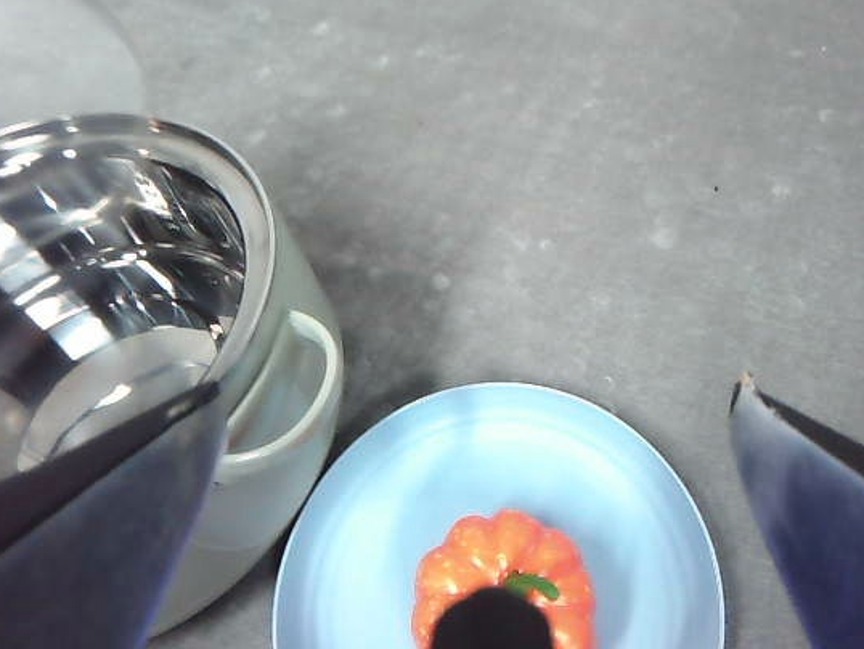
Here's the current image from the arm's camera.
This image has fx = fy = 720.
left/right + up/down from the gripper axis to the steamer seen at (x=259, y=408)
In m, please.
0.089 m to the left; 0.089 m down
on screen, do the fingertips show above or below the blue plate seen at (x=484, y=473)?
above
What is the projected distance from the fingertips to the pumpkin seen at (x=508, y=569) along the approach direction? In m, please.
0.114 m
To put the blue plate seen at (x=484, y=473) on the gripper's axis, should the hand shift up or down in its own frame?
down
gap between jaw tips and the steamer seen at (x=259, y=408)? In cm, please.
18.6 cm
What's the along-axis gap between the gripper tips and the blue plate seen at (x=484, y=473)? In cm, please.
19.9 cm
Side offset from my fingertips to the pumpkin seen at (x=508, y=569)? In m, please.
0.012 m to the right
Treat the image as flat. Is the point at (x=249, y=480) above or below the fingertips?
below
